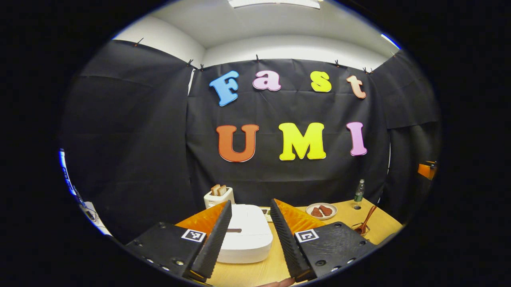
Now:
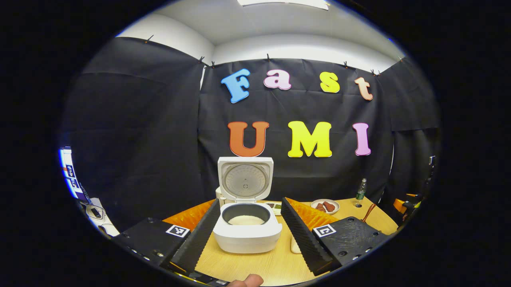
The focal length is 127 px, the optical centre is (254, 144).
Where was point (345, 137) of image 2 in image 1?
[339, 137]
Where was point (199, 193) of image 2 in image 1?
[189, 199]
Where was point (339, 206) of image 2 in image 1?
[336, 209]
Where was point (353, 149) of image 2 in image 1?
[348, 149]
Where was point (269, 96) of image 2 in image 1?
[258, 98]
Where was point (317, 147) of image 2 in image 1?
[310, 149]
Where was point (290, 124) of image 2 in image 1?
[280, 126]
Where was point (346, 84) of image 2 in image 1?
[338, 83]
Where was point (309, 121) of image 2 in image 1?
[301, 122]
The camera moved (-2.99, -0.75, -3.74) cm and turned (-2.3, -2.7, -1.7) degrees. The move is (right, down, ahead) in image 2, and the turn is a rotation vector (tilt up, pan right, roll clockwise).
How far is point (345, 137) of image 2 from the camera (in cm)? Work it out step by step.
Match in image 1: (339, 137)
Lens distortion: too large to triangulate
Depth ≈ 75.2 cm
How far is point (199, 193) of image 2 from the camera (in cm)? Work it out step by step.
Match in image 1: (189, 199)
Lens distortion: too large to triangulate
Depth ≈ 89.0 cm
